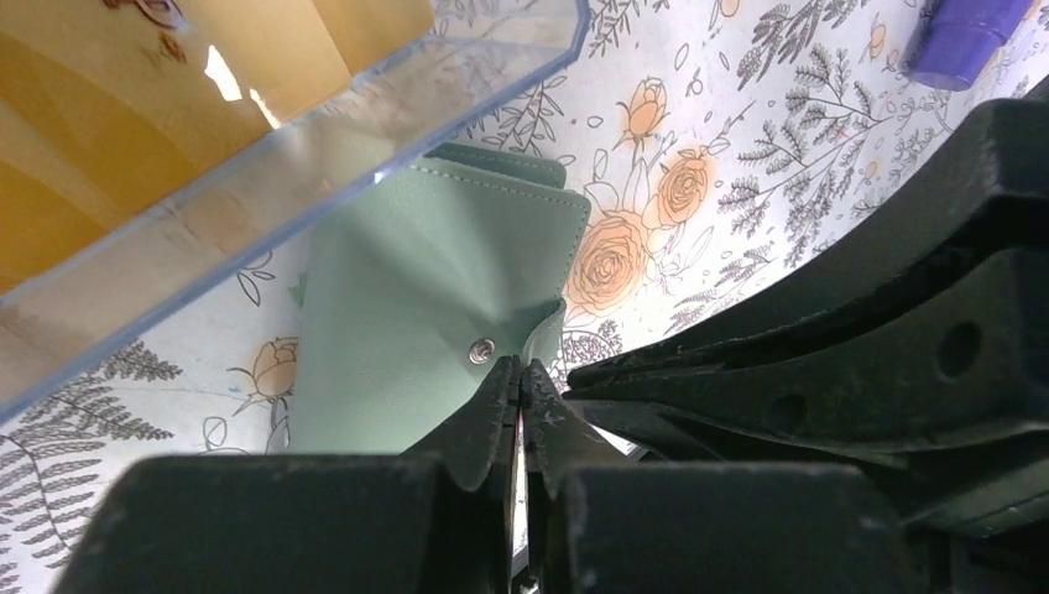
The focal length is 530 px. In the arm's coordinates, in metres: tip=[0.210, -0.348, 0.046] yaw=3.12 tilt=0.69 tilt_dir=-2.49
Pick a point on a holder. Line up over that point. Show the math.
Holder: at (421, 285)
Spot straight below the gripper: (485, 338)
Error right in the image ≈ -0.017 m
Error up in the image ≈ 0.022 m
Image right, in the arm's axes = (cos(yaw), sin(yaw)) = (cos(3.12), sin(3.12)) = (-1.000, 0.022)
Image up, in the arm's axes = (-sin(yaw), cos(yaw)) = (-0.022, -1.000)
Move = error right × image right + error up × image up = -0.017 × (-1.000, 0.022) + 0.022 × (-0.022, -1.000) = (0.017, -0.022) m
Target = tip + move = (0.210, -0.348) + (0.017, -0.022) = (0.227, -0.370) m
Distance to move = √(0.017² + (-0.022)²) = 0.028 m
Lined up to begin with (within 0.02 m)? 0.028 ≥ 0.02, so no
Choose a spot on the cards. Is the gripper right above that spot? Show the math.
Cards: at (111, 149)
Spot straight below the gripper: (485, 338)
Error right in the image ≈ -0.078 m
Error up in the image ≈ 0.063 m
Image right, in the arm's axes = (cos(yaw), sin(yaw)) = (cos(3.12), sin(3.12)) = (-1.000, 0.022)
Image up, in the arm's axes = (-sin(yaw), cos(yaw)) = (-0.022, -1.000)
Move = error right × image right + error up × image up = -0.078 × (-1.000, 0.022) + 0.063 × (-0.022, -1.000) = (0.077, -0.065) m
Target = tip + move = (0.210, -0.348) + (0.077, -0.065) = (0.287, -0.413) m
Distance to move = √(0.077² + (-0.065)²) = 0.101 m
Lined up (within 0.02 m)? 0.101 ≥ 0.02, so no
